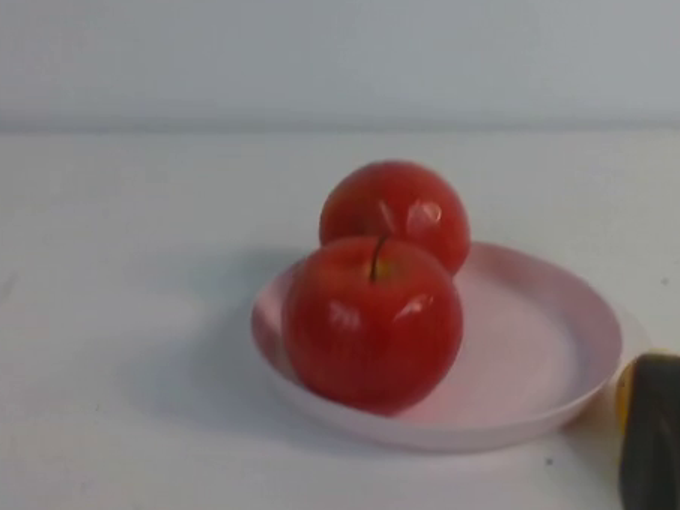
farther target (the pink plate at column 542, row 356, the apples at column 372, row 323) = the pink plate
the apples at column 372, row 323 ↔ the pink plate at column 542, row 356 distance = 120 mm
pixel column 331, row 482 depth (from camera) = 375 mm
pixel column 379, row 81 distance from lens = 726 mm
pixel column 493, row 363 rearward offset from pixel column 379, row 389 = 62 mm
